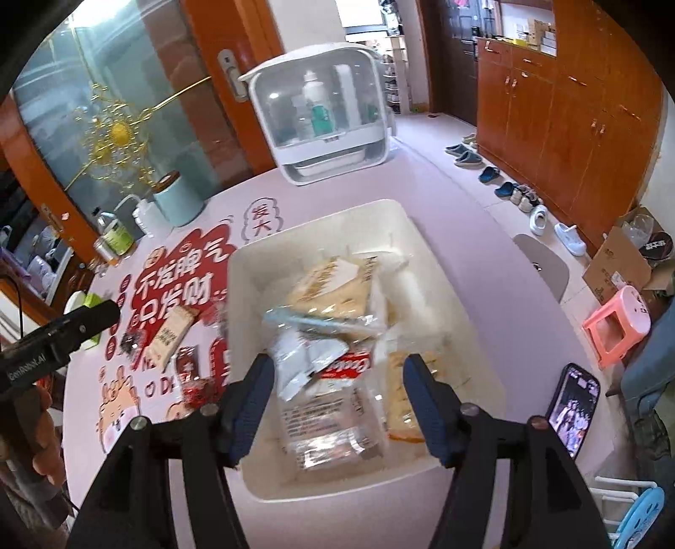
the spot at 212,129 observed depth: 54.3 centimeters.
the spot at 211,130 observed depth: 54.6 centimeters.
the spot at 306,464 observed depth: 22.1 centimeters.
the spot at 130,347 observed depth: 39.7 centimeters.
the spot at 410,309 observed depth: 33.6 centimeters.
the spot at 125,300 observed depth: 49.8 centimeters.
